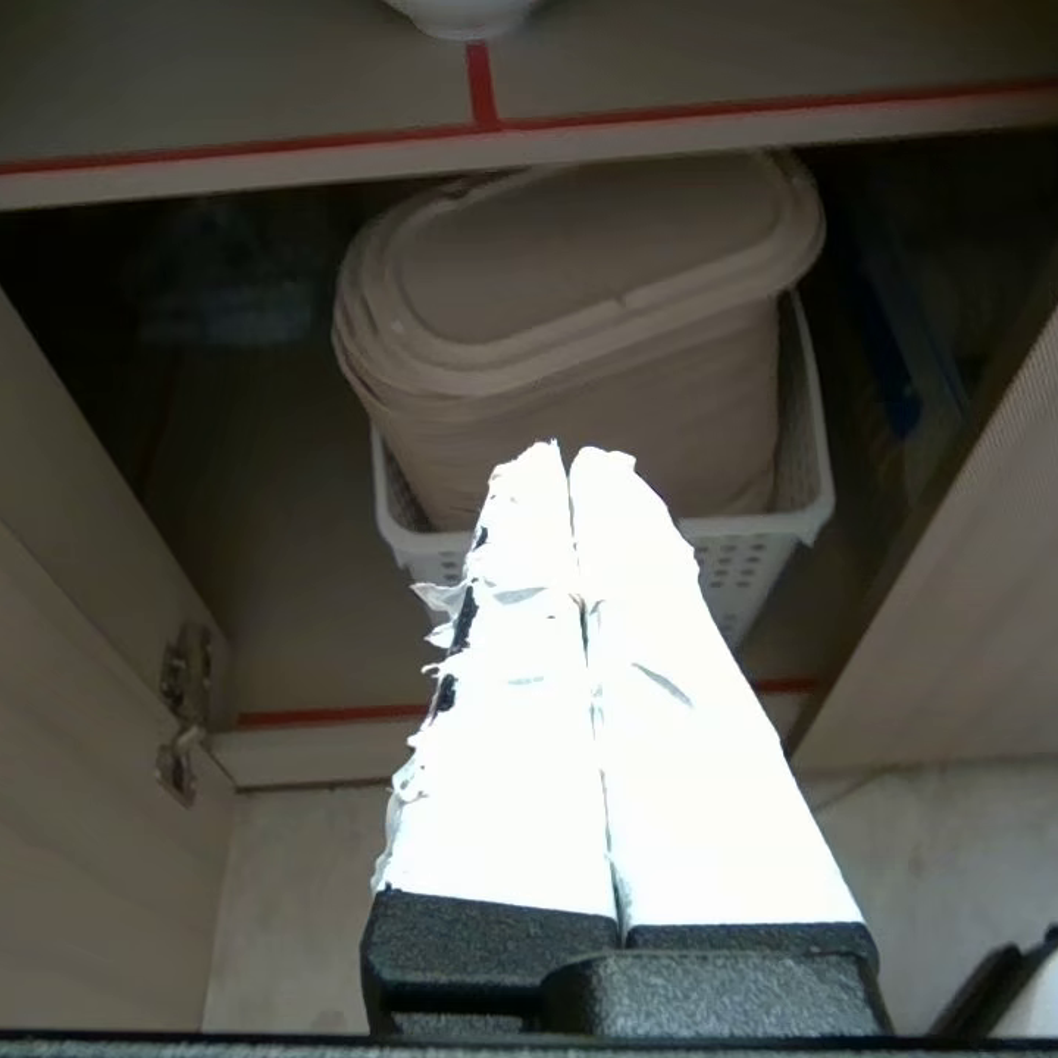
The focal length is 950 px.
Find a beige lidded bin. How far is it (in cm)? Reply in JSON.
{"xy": [573, 309], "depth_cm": 45.3}
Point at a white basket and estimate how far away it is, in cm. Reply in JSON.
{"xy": [764, 551], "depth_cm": 55.3}
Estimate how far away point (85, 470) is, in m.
0.497
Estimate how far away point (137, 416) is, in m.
0.869
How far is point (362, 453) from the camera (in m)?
0.821
